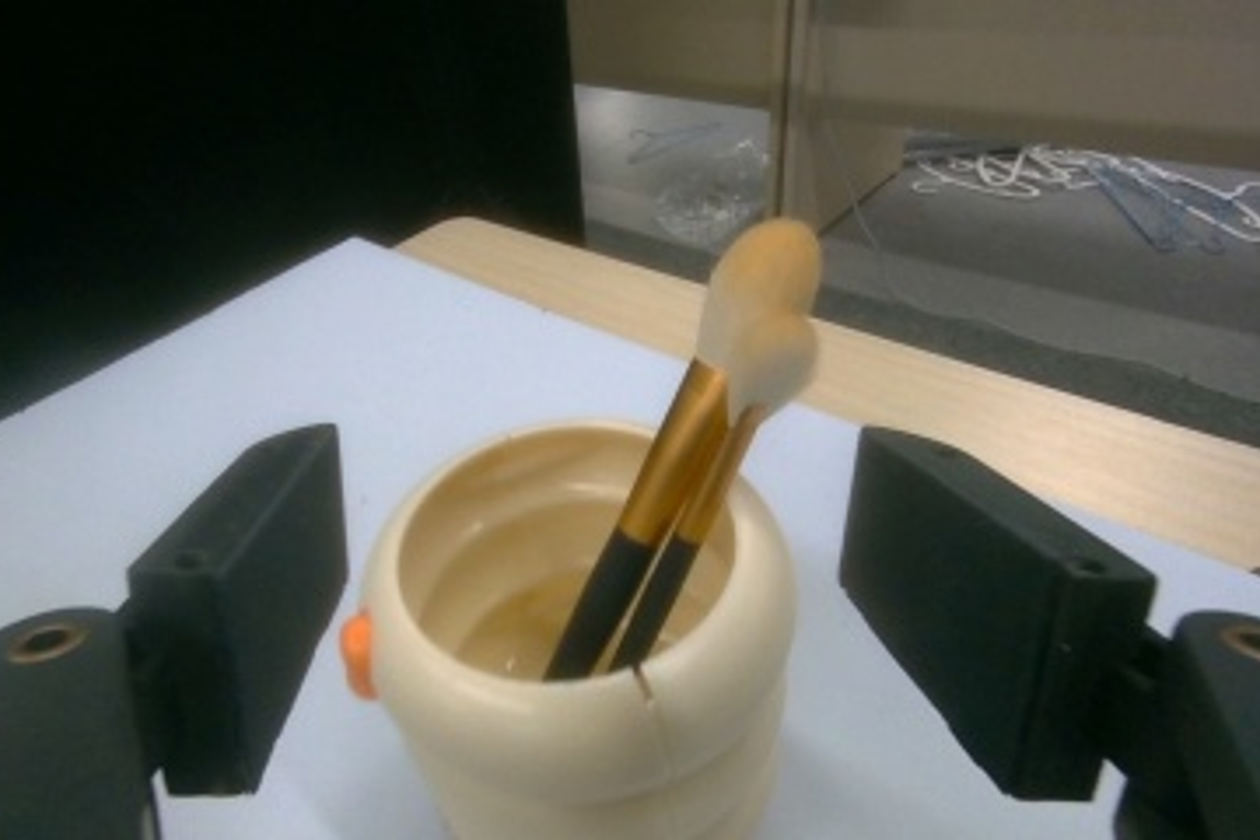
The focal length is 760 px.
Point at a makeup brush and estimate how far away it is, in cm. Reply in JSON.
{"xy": [764, 278], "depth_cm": 16.0}
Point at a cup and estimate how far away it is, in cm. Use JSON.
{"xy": [624, 754], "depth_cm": 14.7}
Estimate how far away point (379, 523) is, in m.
0.332
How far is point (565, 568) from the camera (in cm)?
23.7
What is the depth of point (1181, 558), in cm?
26.1
